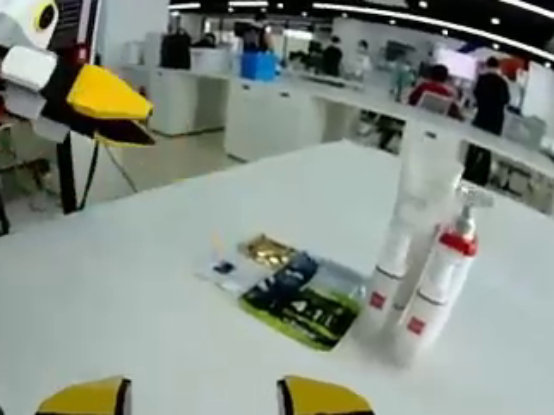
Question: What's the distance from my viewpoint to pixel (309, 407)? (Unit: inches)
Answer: 3.5 inches.

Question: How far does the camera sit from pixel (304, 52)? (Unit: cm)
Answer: 519.7 centimetres.

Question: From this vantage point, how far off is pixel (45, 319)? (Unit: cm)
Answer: 28.4 centimetres.

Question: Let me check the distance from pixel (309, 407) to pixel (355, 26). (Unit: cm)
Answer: 602.8 centimetres.

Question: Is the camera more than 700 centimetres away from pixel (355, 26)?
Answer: Nope.

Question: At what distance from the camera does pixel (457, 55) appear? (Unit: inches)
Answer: 162.7 inches.

